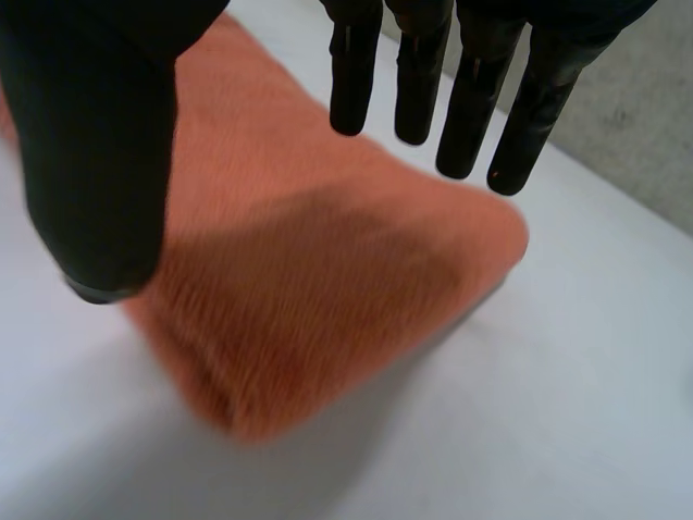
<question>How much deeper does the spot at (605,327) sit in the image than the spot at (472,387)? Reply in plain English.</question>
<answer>Around 3.5 inches deeper.</answer>
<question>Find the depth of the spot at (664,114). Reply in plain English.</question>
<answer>It's about 21.4 inches away.</answer>
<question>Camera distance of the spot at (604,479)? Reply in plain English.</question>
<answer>It's roughly 7.3 inches from the lens.</answer>
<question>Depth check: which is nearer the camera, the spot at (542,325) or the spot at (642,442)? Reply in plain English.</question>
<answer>The closer one is the spot at (642,442).</answer>
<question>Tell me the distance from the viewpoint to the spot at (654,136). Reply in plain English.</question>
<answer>That's 21.9 inches.</answer>
